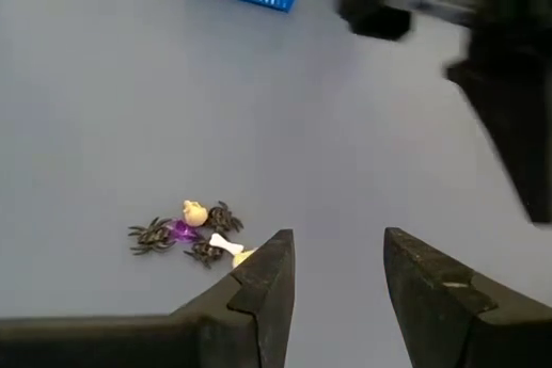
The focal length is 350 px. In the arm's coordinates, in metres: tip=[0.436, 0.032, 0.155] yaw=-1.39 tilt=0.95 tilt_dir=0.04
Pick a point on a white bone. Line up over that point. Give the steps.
White bone: pixel (224, 244)
Going straight down, the gripper lands at: (276, 339)
Gap right in the picture ≈ -0.042 m
Gap up in the picture ≈ 0.063 m
Picture right, in the arm's axes = (cos(yaw), sin(yaw)) = (cos(-1.39), sin(-1.39)) = (0.180, -0.984)
Picture up, in the arm's axes = (-sin(yaw), cos(yaw)) = (0.984, 0.180)
Move = gap right × picture right + gap up × picture up = -0.042 × (0.180, -0.984) + 0.063 × (0.984, 0.180) = (0.054, 0.053) m
New position = tip + move = (0.436, 0.032) + (0.054, 0.053) = (0.490, 0.085) m
Distance to move = √(0.054² + 0.053²) = 0.076 m
Lined up already (within 0.02 m)? 0.076 ≥ 0.02, so no
